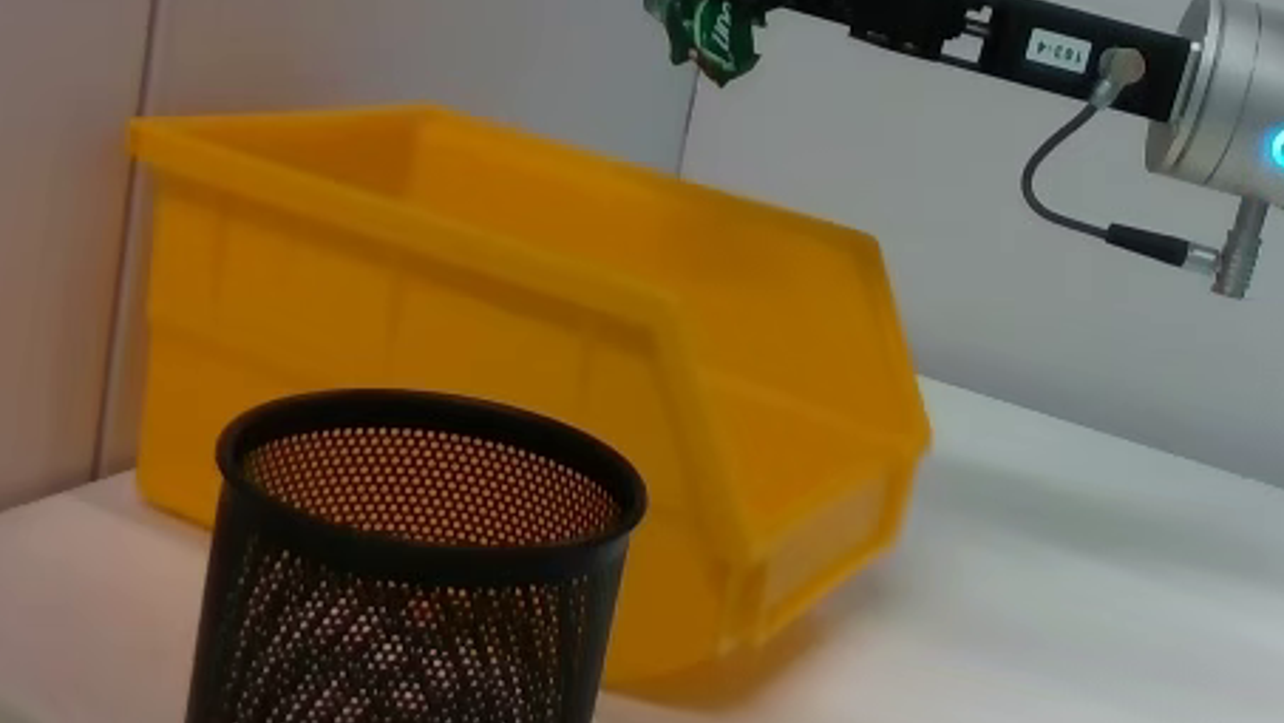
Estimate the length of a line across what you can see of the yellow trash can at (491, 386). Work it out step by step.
Actual size ≈ 24.3 cm
Opposite edges: (144, 282), (902, 510)
Size in pixels = √((902 − 144)² + (510 − 282)²) = 792 px
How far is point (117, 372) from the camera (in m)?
0.56
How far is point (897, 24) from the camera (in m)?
0.54
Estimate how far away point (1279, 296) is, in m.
0.84
